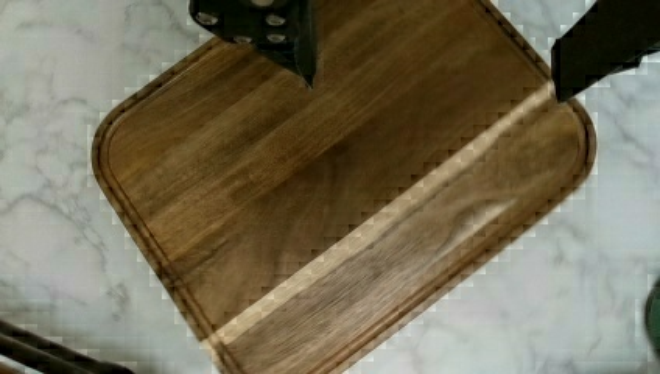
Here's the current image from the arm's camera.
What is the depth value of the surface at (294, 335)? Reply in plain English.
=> From the viewpoint of this photo, the surface at (294, 335) is 407mm away.
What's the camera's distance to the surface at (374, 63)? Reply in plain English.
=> From where the picture was taken, the surface at (374, 63) is about 446mm away.
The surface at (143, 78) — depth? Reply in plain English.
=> The range from the camera to the surface at (143, 78) is 461mm.
